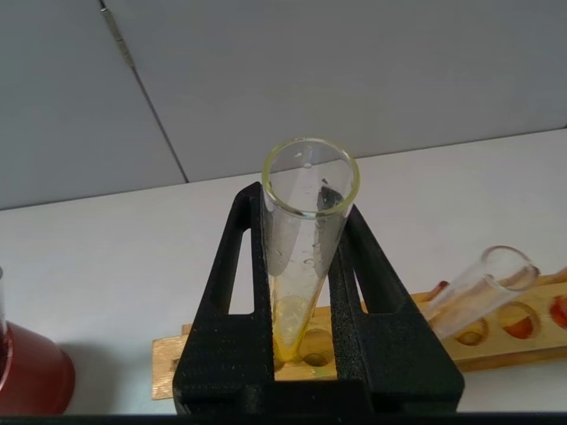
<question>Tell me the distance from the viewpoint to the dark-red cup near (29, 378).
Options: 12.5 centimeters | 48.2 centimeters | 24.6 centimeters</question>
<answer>24.6 centimeters</answer>
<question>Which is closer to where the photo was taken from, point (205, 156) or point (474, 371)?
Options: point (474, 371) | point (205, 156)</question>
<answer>point (474, 371)</answer>
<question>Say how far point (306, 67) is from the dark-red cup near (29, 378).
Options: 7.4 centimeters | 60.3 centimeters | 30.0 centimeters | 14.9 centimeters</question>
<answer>30.0 centimeters</answer>
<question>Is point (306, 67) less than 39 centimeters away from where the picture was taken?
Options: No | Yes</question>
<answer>Yes</answer>
